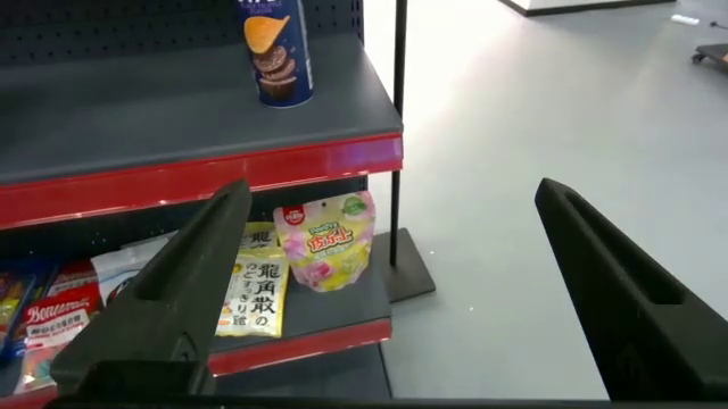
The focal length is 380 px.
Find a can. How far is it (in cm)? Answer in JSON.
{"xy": [274, 23], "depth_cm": 37.2}
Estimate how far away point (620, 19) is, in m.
2.985
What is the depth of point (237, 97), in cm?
46.1
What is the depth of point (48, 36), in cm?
53.8
